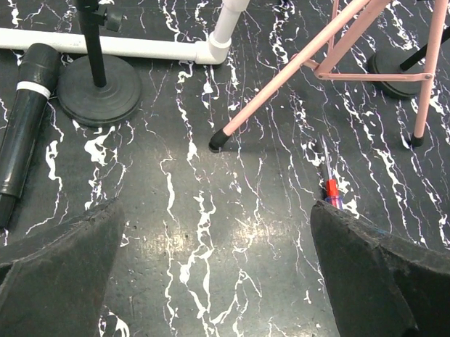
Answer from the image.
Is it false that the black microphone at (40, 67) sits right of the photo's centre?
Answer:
Yes
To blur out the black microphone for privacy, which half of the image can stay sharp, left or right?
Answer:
Right
